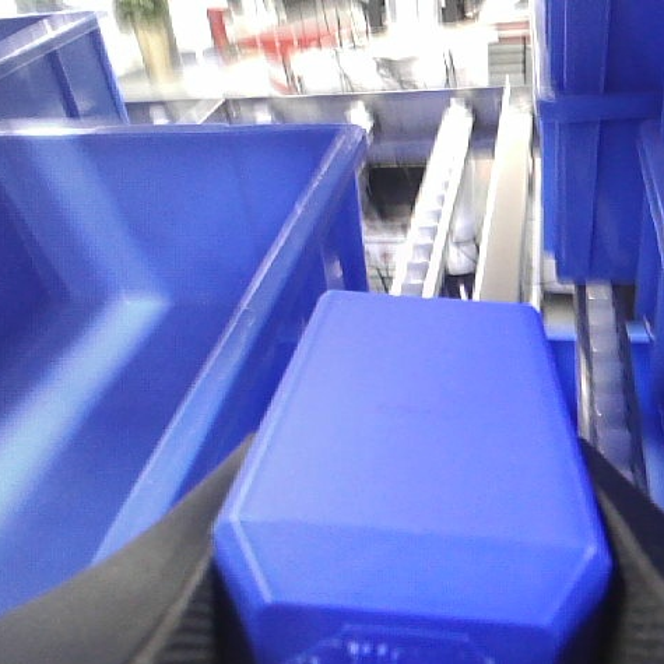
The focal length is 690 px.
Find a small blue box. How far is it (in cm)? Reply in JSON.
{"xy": [408, 524], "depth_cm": 8.0}
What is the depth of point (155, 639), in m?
0.06
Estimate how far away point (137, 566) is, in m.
0.08
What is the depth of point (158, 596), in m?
0.07
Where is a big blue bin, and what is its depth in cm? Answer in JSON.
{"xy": [154, 264], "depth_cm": 63.9}
